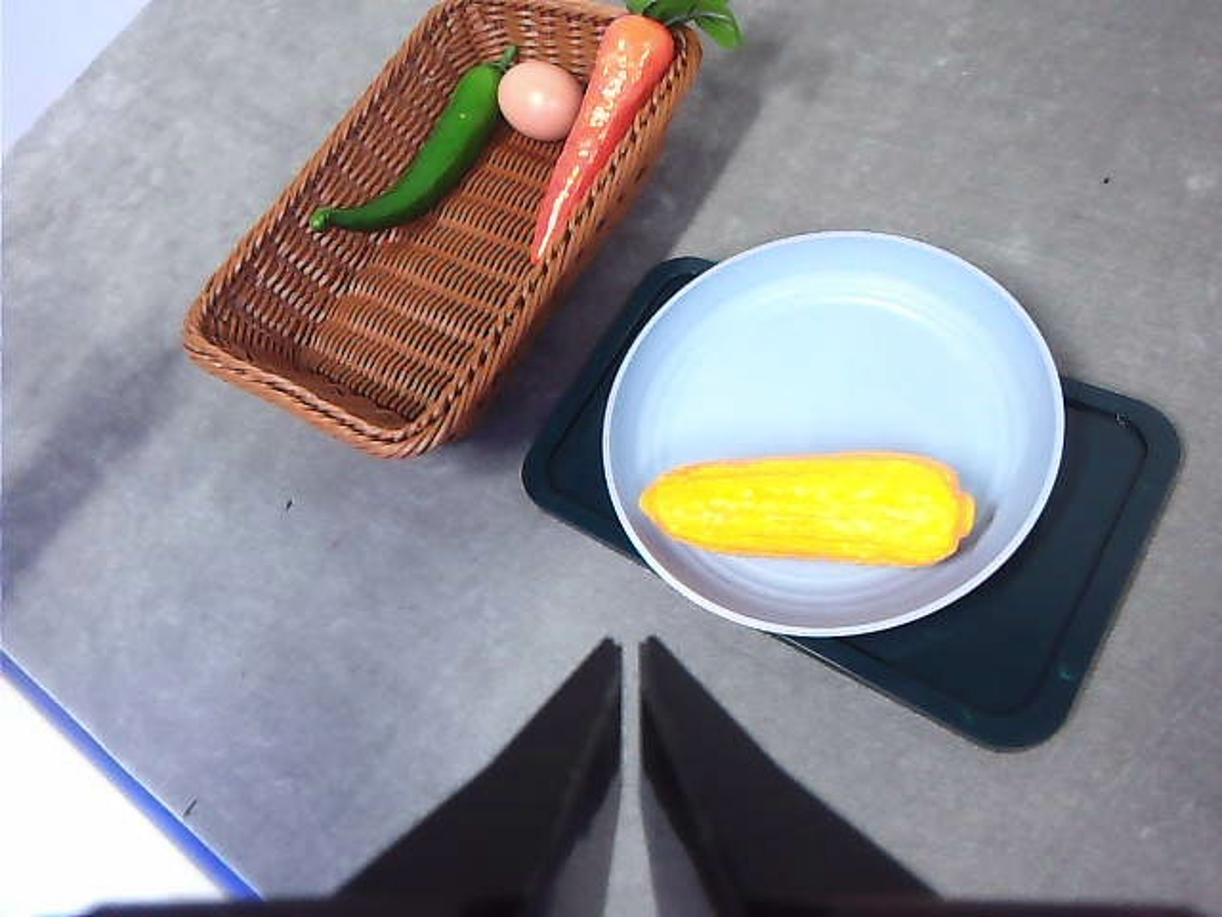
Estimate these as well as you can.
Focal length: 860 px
Operator: Would a gripper nudging the brown wicker basket @ [384, 335] straight to the image's closest side edge push it left or right?
(A) left
(B) right
Robot: A
Operator: If the camera pans steadily, which direction, right or left, makes the black tray @ [995, 667] drop out of view soonest?
(A) right
(B) left
Robot: B
Operator: If you guide a person sharing the camera's view toward the black tray @ [995, 667] by clock directions, with 12 straight ahead, is it closer to 3 o'clock or 9 o'clock?
(A) 9 o'clock
(B) 3 o'clock
Robot: B
